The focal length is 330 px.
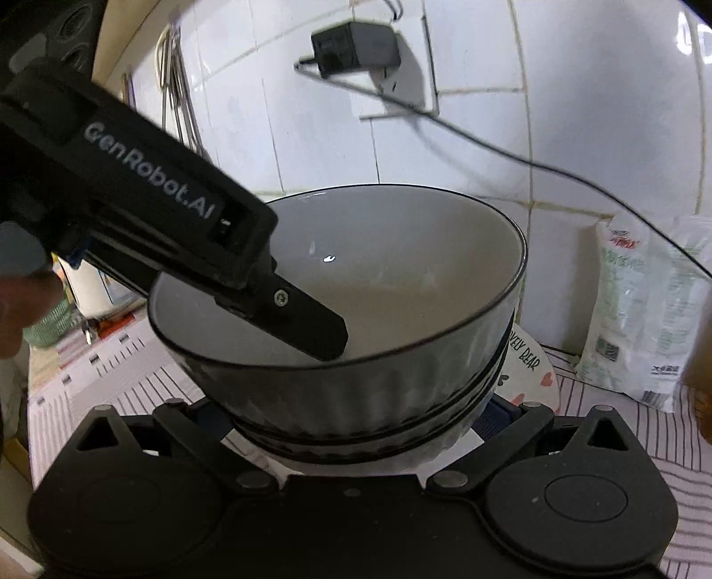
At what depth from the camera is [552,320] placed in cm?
26.7

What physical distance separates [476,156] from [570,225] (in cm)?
9.6

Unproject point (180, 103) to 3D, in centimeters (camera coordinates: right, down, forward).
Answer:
(-28.8, -35.2, 42.9)

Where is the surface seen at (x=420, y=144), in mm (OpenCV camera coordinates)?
(62, -149, 266)

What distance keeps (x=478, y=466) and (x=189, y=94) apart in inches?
24.10

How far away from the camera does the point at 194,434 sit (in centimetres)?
7.2

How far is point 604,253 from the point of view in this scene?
0.184 m

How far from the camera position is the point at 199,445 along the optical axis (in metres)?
0.067

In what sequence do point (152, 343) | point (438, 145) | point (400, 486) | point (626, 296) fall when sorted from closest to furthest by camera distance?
point (400, 486) < point (626, 296) < point (438, 145) < point (152, 343)

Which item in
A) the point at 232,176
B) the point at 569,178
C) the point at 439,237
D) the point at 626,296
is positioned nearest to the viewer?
the point at 439,237

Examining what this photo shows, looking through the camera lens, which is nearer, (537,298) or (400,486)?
(400,486)

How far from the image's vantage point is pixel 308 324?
0.354 ft

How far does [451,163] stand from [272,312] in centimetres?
23.3

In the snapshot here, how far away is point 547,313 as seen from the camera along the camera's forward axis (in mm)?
267

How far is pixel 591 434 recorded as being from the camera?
0.065m

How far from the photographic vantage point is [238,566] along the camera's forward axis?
3.6cm

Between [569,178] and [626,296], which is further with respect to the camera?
[569,178]

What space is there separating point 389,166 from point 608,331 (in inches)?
9.48

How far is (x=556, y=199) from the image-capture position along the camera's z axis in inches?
8.60

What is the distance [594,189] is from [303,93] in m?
0.301

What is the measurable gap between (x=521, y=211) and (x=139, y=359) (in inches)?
17.04

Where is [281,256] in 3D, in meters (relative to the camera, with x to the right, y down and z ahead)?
(-0.033, -0.026, 0.153)
